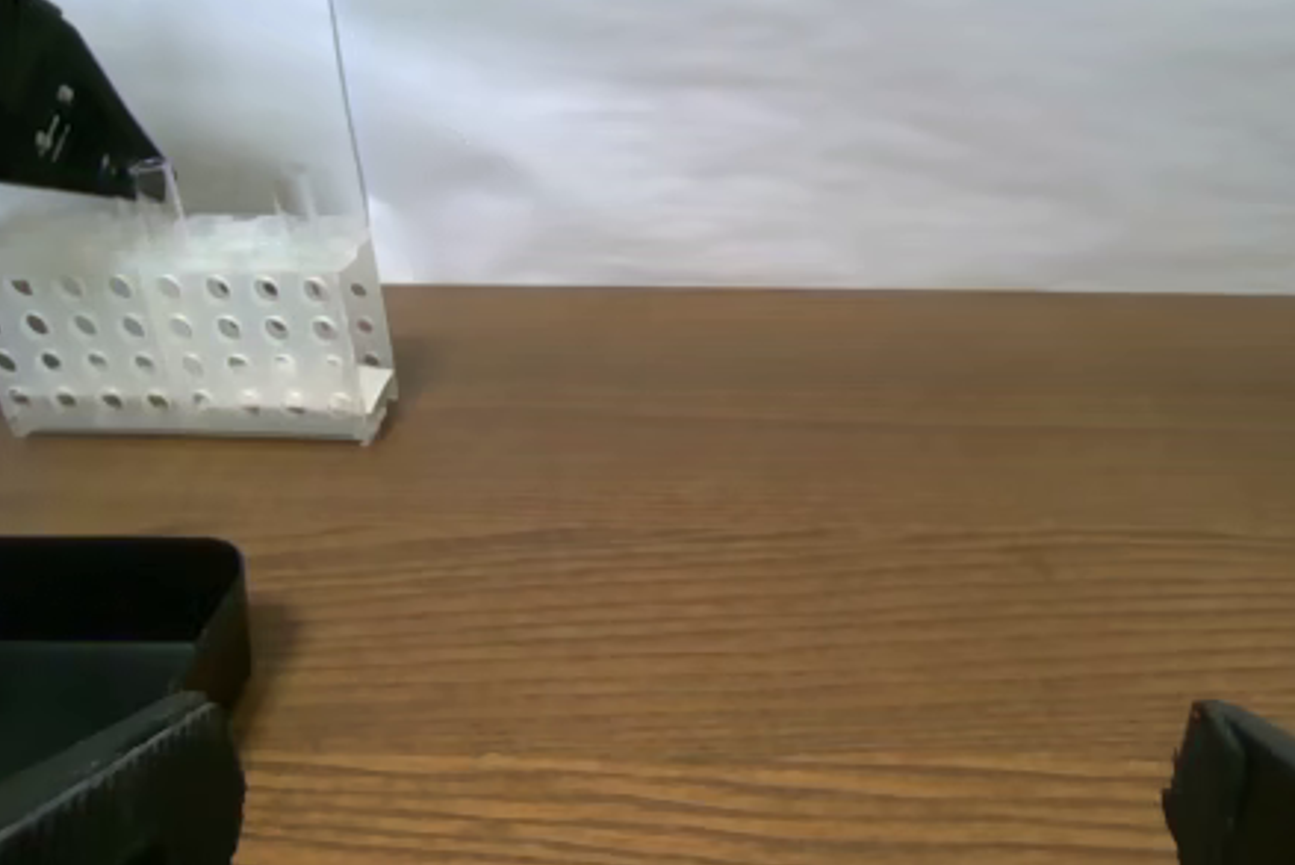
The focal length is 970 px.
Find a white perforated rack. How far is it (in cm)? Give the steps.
Location: (190, 323)
Edges: (167, 433), (172, 220)
Size in pixels = sqrt((172 - 167)^2 + (433 - 220)^2) = 213 px
Physical size: about 10.2 cm
Distance from the camera = focal length * physical size / size in pixels = 970 * 10.2 / 213 = 46.5 cm
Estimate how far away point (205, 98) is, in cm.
56.3
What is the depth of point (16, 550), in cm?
32.6
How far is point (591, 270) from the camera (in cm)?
62.3
